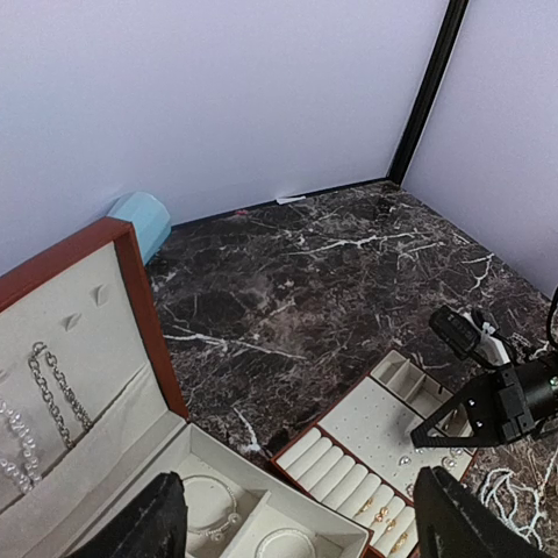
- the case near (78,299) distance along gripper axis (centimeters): 11.9
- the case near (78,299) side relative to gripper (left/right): left
